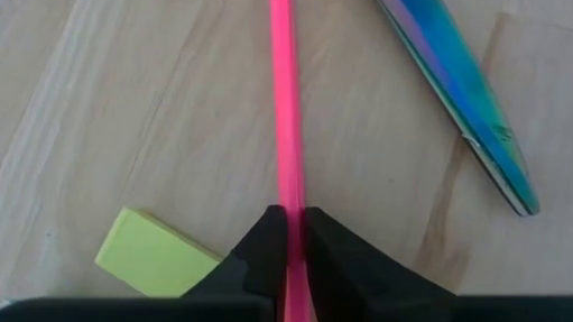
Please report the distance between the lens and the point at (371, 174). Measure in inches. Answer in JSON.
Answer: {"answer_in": 4.2}
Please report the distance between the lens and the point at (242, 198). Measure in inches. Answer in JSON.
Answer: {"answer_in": 4.2}
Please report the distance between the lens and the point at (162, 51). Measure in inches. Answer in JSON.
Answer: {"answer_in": 4.5}
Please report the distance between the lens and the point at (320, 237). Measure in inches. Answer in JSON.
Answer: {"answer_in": 3.4}
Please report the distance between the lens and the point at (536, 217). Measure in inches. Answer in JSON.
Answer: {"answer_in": 4.0}
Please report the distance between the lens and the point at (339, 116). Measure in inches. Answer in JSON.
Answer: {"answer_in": 4.3}
